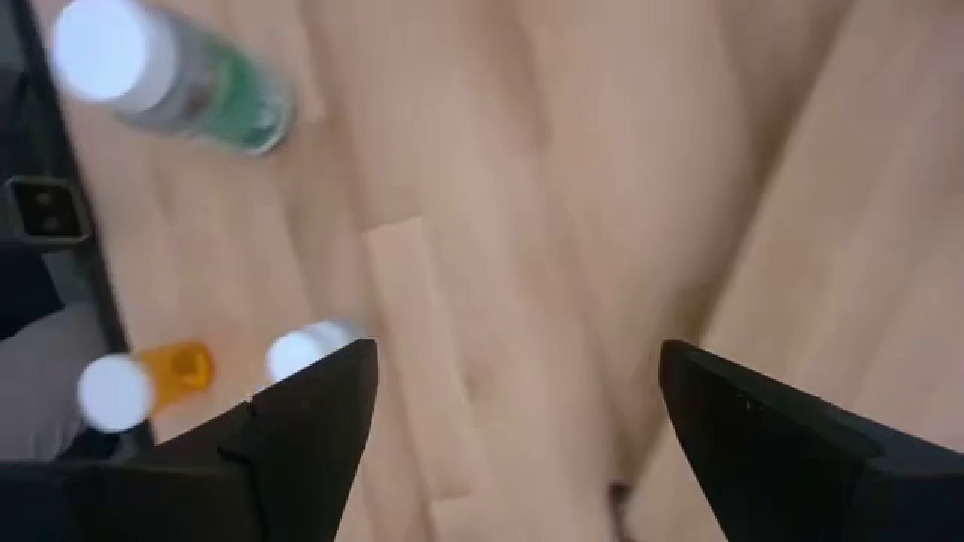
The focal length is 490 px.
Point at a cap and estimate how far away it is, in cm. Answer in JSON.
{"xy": [112, 47], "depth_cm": 21.7}
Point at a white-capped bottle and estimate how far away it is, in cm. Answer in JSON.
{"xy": [145, 65], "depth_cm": 21.8}
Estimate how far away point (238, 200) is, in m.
0.337
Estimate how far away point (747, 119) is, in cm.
28.5
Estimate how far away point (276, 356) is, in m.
0.266
